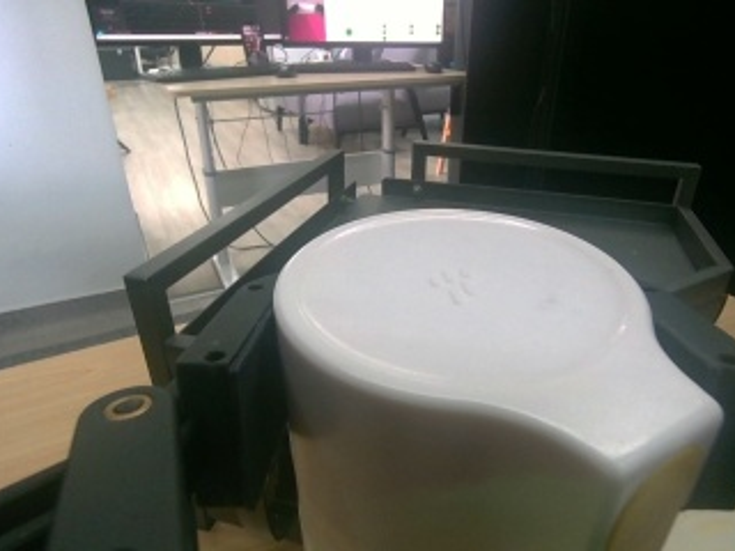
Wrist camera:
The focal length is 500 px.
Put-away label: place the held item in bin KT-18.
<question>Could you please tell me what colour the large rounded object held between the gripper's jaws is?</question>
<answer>The large rounded object is white.</answer>
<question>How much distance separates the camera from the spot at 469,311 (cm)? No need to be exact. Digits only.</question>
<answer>7</answer>
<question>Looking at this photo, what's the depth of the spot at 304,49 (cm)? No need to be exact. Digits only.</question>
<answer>201</answer>
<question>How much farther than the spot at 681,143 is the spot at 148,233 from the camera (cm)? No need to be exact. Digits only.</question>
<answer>128</answer>
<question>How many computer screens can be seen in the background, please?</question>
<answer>Two screens.</answer>
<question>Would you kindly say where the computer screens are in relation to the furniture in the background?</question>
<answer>The computer screens are on the desk in the background.</answer>
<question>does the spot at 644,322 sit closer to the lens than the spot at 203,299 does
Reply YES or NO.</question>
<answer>YES</answer>
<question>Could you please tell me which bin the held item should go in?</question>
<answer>Bin KT-18.</answer>
